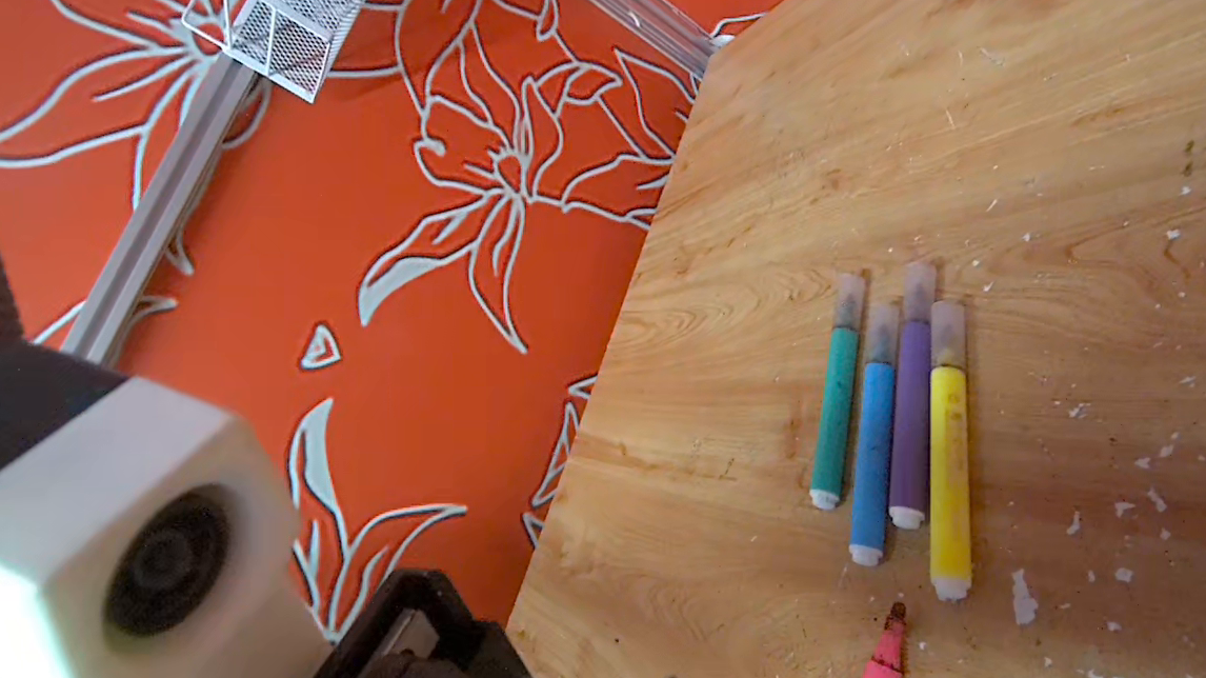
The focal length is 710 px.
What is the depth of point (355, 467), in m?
0.67
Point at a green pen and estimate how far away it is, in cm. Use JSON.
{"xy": [835, 425], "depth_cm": 38.9}
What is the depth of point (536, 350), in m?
0.76
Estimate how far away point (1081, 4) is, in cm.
37.3
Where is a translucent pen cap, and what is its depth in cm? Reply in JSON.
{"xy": [919, 280], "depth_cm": 38.2}
